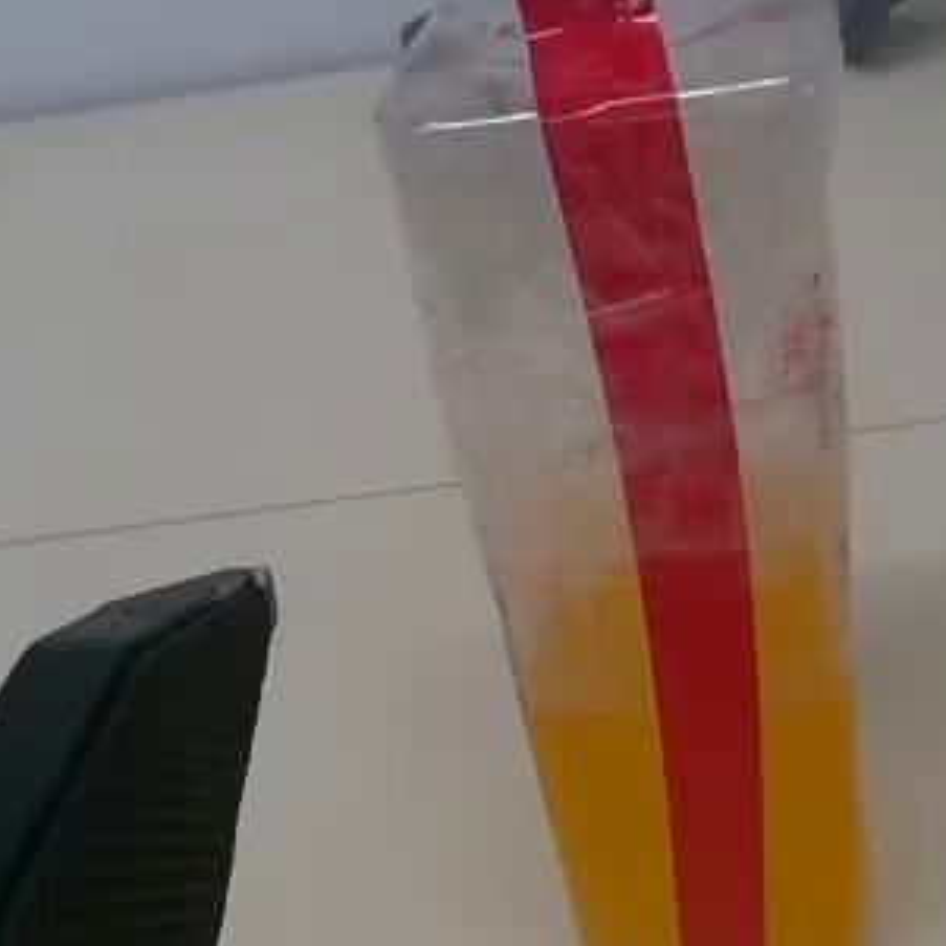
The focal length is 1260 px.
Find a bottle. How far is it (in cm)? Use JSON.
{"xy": [605, 121], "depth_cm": 12.0}
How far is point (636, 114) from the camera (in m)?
0.119
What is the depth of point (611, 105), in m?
0.119
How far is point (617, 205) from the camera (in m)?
0.124
